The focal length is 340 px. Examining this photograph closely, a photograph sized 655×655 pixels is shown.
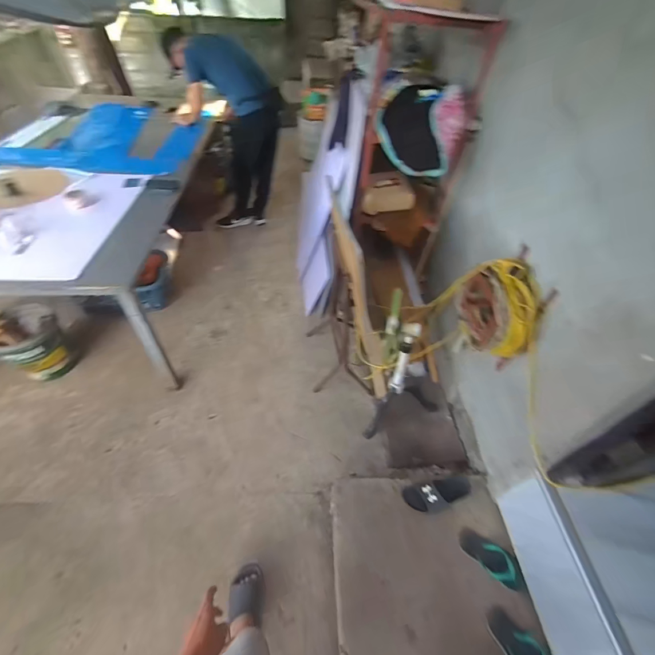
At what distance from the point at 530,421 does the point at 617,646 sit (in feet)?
1.864

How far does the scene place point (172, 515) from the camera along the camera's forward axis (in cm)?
140.9

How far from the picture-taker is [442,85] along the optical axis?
1590mm

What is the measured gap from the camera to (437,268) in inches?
65.52

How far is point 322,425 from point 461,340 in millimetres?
773

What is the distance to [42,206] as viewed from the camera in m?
1.512

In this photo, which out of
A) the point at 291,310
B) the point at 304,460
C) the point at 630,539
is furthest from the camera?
the point at 291,310

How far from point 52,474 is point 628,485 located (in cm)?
225.9

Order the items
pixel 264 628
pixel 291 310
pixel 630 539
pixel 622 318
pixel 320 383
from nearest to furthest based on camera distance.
pixel 622 318 → pixel 630 539 → pixel 264 628 → pixel 320 383 → pixel 291 310

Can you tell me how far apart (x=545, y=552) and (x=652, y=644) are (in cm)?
26.2

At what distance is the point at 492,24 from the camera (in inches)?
52.44

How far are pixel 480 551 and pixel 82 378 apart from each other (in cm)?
228.7

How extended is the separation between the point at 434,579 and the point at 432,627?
0.420ft

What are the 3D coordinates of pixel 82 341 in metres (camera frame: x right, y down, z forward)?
(-1.506, 0.086, 2.084)

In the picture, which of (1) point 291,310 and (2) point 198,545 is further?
(1) point 291,310

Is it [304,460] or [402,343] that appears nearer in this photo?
[402,343]

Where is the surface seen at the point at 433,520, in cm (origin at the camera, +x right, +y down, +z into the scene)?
(40.1, 73.3, 128.8)

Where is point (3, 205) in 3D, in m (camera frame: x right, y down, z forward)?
(-1.581, -0.594, 1.658)

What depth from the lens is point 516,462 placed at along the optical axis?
1285 millimetres

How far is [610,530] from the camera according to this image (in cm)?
100.4

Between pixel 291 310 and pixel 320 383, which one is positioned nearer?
pixel 320 383

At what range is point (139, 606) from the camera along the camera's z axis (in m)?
1.230

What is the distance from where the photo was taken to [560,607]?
994 millimetres
